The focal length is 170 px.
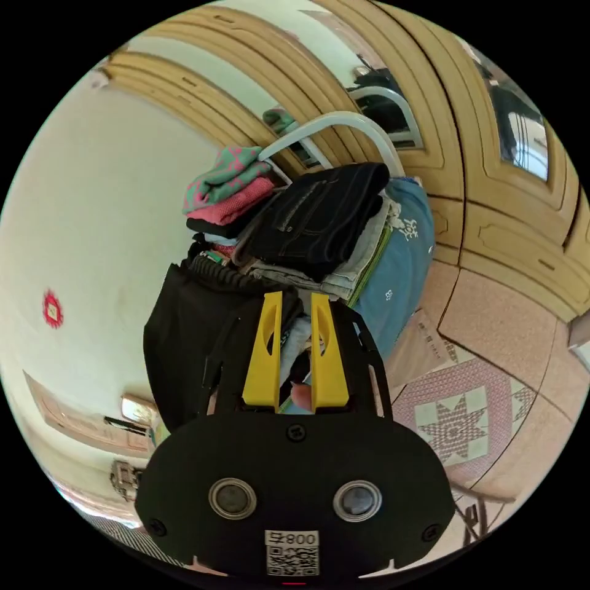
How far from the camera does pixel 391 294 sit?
0.281m

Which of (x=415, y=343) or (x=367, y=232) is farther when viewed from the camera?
(x=415, y=343)

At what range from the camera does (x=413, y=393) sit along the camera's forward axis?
0.419m

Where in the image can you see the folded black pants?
(185, 331)

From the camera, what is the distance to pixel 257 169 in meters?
0.418

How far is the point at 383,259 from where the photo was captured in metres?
0.256

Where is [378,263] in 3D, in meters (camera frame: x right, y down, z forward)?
(0.130, -0.060, 0.255)

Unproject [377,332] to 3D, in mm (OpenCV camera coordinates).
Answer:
(155, 60, 307)

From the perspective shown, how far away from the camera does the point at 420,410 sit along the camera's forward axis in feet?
1.243

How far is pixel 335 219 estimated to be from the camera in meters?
0.222

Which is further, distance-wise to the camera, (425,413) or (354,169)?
(425,413)

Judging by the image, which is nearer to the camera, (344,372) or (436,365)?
(344,372)

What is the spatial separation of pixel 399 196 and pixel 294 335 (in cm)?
32.3

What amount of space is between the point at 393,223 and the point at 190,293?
14.67 inches

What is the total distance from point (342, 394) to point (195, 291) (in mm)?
283

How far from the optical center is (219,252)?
637 mm

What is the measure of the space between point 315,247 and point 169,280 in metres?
0.325

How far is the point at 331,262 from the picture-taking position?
222 millimetres
